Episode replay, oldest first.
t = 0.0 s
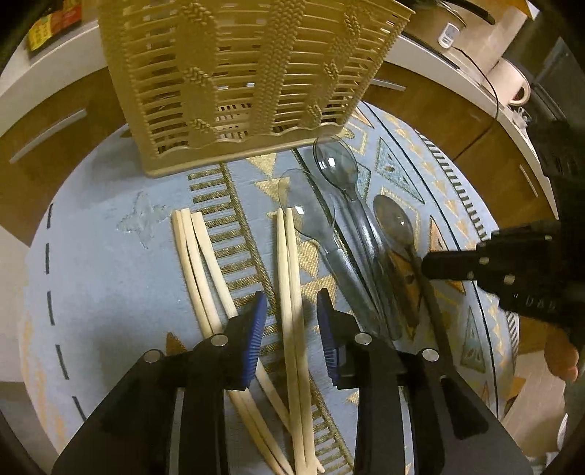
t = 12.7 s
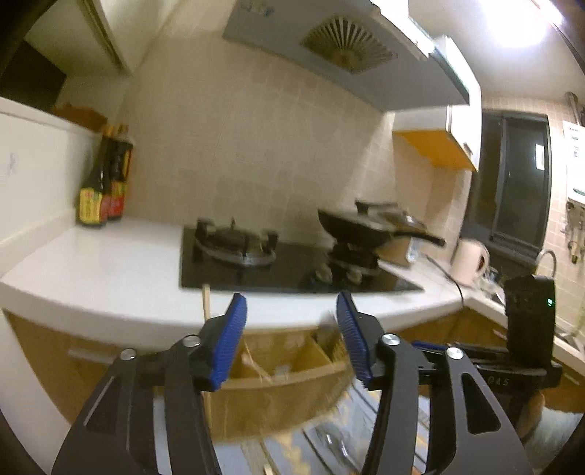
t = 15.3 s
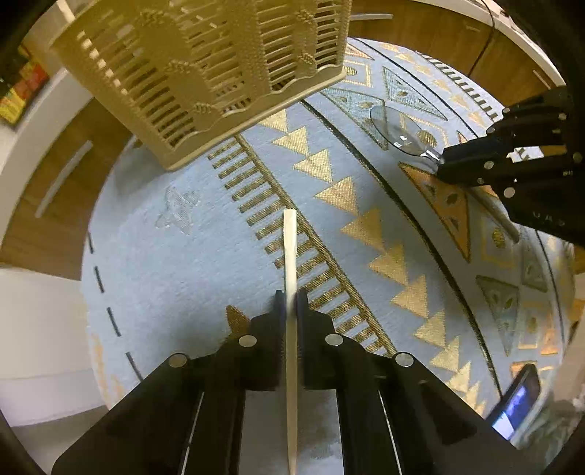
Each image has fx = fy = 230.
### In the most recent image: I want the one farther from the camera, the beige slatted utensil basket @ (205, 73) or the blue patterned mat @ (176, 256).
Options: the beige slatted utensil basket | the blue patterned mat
the blue patterned mat

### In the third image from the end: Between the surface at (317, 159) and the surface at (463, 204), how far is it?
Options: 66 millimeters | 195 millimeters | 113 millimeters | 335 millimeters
195 millimeters

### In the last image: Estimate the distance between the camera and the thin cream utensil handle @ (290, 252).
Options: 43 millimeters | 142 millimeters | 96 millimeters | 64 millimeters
142 millimeters

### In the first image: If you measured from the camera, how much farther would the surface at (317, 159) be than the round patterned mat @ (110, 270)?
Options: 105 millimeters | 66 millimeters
66 millimeters

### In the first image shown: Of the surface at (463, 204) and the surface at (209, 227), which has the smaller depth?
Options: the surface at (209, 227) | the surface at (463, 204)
the surface at (209, 227)

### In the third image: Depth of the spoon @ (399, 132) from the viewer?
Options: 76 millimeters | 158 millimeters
158 millimeters

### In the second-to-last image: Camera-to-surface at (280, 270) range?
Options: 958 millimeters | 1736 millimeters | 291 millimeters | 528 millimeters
528 millimeters

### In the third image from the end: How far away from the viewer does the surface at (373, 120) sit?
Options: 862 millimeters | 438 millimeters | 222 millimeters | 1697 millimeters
222 millimeters

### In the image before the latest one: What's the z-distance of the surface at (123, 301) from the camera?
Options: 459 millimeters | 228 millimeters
228 millimeters

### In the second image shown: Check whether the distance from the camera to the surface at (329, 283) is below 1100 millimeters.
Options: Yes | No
Yes

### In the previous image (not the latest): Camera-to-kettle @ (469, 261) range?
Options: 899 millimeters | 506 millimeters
899 millimeters

